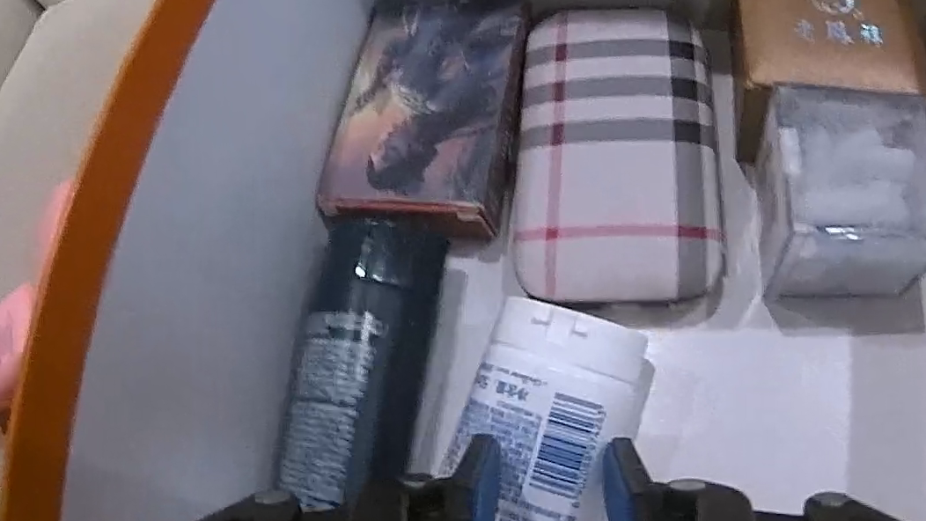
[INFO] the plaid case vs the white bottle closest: white bottle
